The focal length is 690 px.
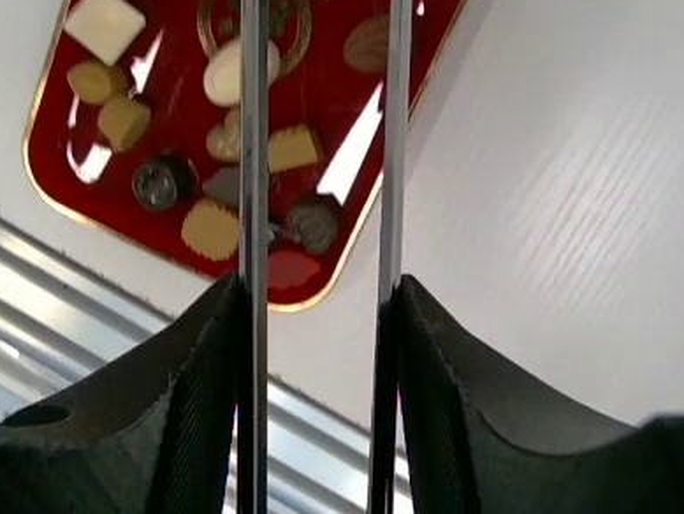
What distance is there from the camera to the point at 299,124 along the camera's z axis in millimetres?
324

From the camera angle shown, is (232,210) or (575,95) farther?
(232,210)

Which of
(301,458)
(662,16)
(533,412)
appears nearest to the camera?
(533,412)

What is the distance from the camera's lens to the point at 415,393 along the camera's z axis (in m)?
0.10

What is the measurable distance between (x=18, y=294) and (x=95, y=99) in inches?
5.03

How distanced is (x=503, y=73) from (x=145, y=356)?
0.25 metres

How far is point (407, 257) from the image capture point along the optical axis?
340mm

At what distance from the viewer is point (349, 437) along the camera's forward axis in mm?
376

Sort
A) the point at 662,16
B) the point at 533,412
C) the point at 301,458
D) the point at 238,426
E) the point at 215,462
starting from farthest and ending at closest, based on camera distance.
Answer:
the point at 301,458, the point at 662,16, the point at 238,426, the point at 215,462, the point at 533,412

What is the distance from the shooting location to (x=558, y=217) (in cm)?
32.4

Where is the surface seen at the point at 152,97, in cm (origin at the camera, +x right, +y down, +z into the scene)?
(-9.3, -7.8, 33.0)

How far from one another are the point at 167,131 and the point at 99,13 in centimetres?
6.3

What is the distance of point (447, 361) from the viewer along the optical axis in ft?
0.31

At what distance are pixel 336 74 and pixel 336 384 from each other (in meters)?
0.16

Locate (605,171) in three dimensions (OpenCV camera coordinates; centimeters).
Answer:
(12.1, -3.9, 31.4)

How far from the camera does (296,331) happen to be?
0.36 m

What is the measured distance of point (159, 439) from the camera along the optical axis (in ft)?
0.23

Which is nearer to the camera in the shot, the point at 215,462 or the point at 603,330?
the point at 215,462

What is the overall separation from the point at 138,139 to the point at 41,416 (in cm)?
28.4

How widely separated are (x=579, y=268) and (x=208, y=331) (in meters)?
0.26

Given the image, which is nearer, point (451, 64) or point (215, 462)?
point (215, 462)

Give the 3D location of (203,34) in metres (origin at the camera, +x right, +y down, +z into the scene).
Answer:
(-0.066, -0.105, 0.317)

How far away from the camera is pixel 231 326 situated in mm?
113
